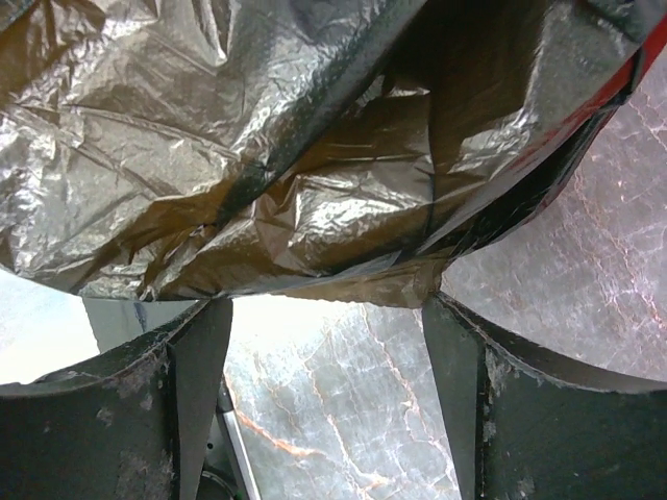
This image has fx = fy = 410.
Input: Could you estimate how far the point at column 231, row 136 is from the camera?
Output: Estimated at 7.5 cm.
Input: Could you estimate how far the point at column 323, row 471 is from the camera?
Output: Estimated at 35.5 cm.
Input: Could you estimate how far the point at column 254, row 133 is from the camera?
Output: Estimated at 7.4 cm.
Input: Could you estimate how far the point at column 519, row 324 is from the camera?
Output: Estimated at 31.3 cm.
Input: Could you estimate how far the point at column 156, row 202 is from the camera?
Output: Estimated at 8.0 cm.
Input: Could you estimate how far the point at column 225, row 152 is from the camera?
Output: Estimated at 7.5 cm.
